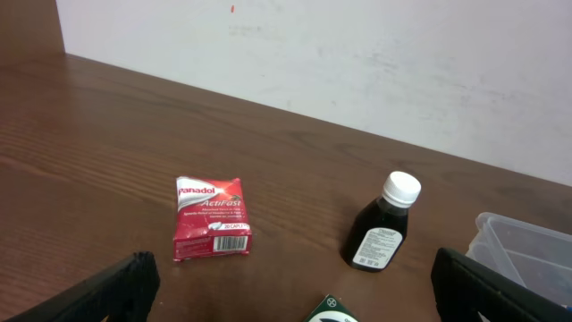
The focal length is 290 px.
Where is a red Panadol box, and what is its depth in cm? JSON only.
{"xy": [212, 217], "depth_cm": 27.5}
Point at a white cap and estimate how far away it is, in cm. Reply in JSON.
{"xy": [401, 189], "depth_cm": 25.5}
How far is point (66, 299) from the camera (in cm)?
6.2
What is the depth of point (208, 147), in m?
0.441
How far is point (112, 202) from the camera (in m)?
0.312
